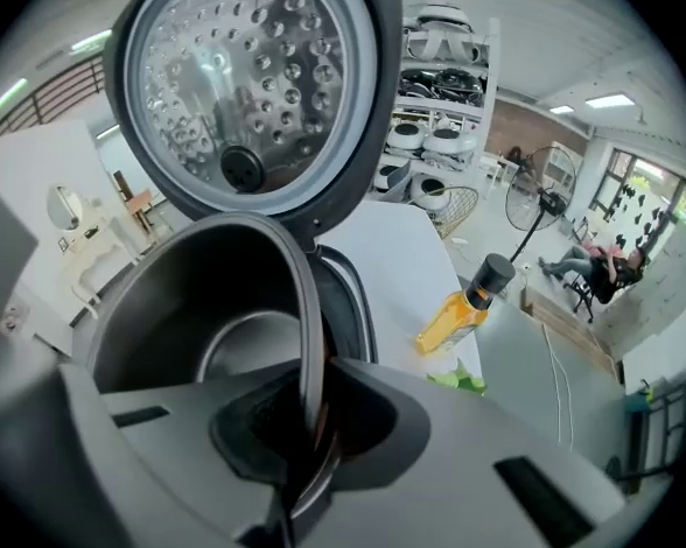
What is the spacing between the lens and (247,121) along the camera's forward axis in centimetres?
9.9

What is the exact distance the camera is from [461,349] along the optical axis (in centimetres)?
29.1

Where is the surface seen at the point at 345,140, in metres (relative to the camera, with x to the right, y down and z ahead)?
(0.003, -0.088, 0.099)

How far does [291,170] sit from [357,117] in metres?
0.070

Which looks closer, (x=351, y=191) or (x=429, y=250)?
(x=351, y=191)

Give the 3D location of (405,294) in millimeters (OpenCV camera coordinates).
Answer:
(136, 44, 373)

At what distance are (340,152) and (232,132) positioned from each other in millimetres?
94

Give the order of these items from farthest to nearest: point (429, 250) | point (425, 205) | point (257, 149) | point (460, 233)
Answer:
point (460, 233), point (425, 205), point (429, 250), point (257, 149)

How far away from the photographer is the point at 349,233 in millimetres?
514

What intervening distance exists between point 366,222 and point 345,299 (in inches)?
17.89

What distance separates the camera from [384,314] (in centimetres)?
34.3

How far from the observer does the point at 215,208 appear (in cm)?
16.1

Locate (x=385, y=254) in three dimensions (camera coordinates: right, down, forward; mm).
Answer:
(112, -51, 455)

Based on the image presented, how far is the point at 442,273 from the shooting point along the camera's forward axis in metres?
0.415

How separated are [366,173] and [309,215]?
0.206 ft

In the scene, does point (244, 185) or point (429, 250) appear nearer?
point (244, 185)

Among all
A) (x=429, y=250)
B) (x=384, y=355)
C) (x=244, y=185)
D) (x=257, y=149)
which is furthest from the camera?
(x=429, y=250)

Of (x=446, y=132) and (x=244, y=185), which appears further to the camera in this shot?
(x=446, y=132)

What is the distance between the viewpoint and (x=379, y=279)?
40.3 cm

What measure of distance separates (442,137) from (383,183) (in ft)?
1.792

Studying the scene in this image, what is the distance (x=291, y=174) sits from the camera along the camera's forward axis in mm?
133

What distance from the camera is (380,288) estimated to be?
385 millimetres

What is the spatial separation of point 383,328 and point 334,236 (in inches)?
11.92
